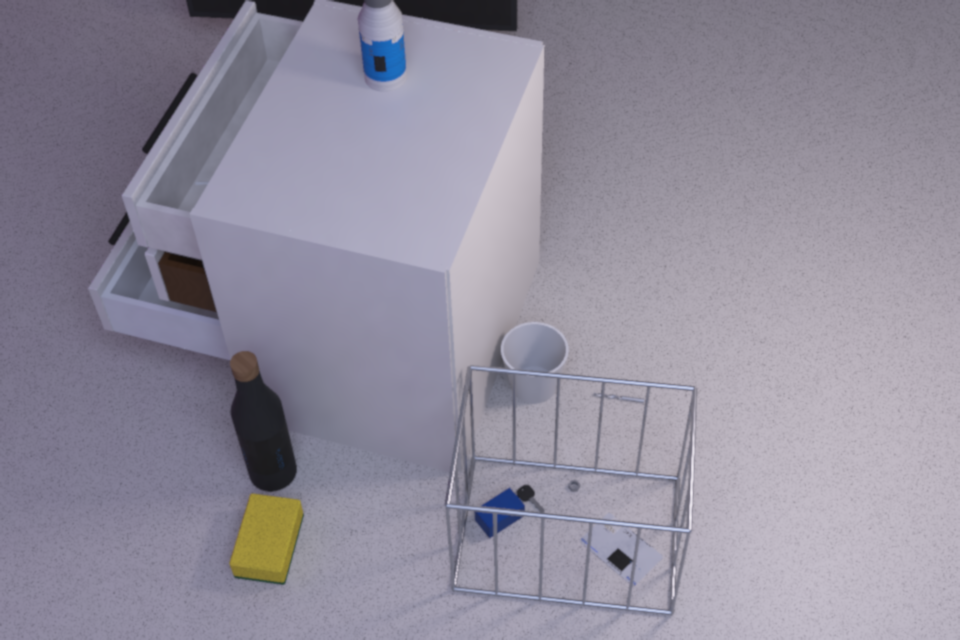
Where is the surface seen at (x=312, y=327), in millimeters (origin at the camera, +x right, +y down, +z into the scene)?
(-187, 8, 1508)

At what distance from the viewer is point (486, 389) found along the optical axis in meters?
1.704

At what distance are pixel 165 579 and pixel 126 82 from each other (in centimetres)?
87.3

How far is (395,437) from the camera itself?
5.385 ft

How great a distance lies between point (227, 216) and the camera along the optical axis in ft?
4.620

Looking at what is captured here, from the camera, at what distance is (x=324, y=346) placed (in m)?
1.531

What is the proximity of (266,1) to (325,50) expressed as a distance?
53.6cm

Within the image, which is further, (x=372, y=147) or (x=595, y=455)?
(x=595, y=455)

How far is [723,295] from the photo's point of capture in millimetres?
1829

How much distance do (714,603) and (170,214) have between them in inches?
29.60

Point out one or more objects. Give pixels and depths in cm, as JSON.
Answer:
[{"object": "cup", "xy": [534, 355], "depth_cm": 174.4}, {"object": "sponge", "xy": [267, 539], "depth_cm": 157.6}]

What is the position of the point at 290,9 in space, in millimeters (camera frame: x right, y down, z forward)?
(-289, -473, 2058)

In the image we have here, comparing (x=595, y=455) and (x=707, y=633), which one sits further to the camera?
(x=595, y=455)

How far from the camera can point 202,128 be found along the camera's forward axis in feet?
5.104

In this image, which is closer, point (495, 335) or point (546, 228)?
point (495, 335)

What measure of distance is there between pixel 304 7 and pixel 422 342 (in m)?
0.798

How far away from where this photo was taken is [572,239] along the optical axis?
1895 millimetres

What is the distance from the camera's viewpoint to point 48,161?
200.8 cm
